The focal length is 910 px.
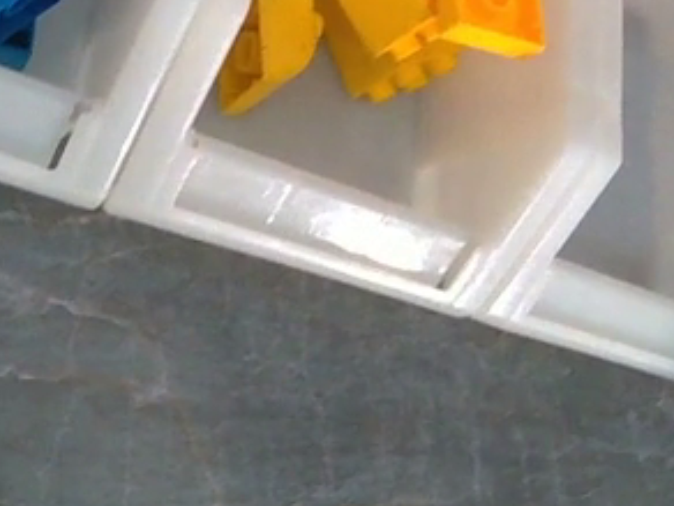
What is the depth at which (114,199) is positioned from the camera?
9.04 inches

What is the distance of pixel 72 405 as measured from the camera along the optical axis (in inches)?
9.80

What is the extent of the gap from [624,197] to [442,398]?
0.127 metres

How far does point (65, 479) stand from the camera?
9.62 inches

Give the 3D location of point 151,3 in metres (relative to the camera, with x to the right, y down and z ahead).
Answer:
(-0.043, -0.058, 0.204)

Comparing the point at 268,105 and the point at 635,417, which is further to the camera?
the point at 635,417

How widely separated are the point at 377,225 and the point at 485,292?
0.046 m

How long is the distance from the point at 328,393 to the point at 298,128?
87mm

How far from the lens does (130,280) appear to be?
0.264m

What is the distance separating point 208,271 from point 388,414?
76 mm

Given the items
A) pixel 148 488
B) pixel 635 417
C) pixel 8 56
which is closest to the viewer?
pixel 8 56

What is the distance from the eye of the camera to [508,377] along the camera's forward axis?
0.329 meters

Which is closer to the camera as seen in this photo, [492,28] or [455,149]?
[492,28]

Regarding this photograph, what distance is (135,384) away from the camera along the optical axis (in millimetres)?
259

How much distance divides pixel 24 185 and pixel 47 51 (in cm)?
5.2

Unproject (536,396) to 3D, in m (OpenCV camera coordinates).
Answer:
(0.071, 0.051, 0.334)

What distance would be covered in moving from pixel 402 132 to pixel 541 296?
0.077m

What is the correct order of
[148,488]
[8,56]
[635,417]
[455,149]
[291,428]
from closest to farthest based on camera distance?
[8,56] → [148,488] → [291,428] → [455,149] → [635,417]

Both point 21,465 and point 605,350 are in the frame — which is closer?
point 21,465

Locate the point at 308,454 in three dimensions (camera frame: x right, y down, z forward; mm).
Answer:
(-9, 60, 282)

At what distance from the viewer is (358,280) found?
10.55 inches

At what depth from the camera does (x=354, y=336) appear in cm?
29.9

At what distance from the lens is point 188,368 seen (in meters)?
0.268
